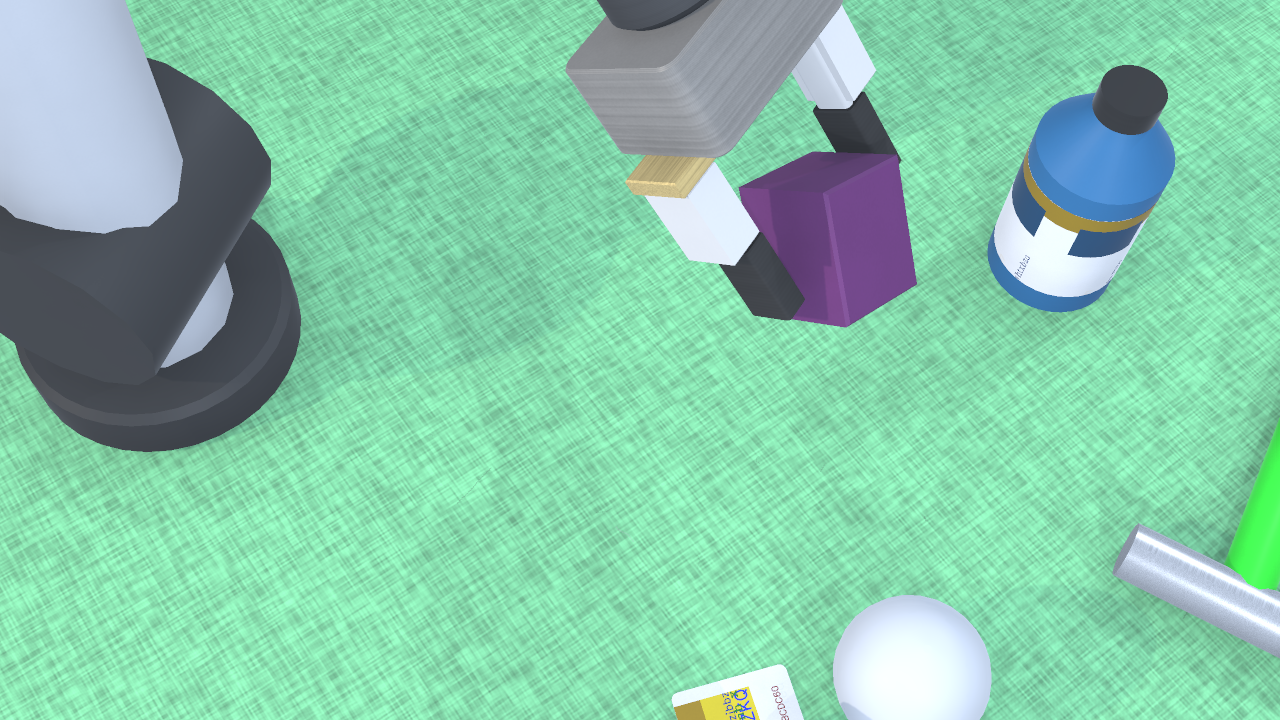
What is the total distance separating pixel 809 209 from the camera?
44.0 centimetres

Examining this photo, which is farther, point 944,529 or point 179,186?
point 944,529

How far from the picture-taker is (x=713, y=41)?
0.39 metres

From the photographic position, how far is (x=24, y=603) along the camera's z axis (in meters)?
0.65

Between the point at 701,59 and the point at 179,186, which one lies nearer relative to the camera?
the point at 701,59

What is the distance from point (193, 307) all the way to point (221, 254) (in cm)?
2.7

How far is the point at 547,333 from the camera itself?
73.2 cm

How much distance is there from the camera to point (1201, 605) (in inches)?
25.60

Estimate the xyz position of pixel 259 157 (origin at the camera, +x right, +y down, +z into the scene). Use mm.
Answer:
(-171, -91, 644)

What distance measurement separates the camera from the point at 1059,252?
2.313ft

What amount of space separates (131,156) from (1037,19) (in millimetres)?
535

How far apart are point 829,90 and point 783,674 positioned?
0.982 feet

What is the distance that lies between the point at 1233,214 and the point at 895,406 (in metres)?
0.23

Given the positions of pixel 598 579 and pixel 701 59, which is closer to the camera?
pixel 701 59

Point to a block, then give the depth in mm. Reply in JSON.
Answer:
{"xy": [837, 231], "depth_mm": 438}

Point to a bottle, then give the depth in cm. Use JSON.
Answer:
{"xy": [1083, 192], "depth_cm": 66.6}

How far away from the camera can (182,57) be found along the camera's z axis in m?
0.81

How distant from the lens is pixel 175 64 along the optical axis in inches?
31.94

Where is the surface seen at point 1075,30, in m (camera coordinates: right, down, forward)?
(0.256, -0.194, 0.846)
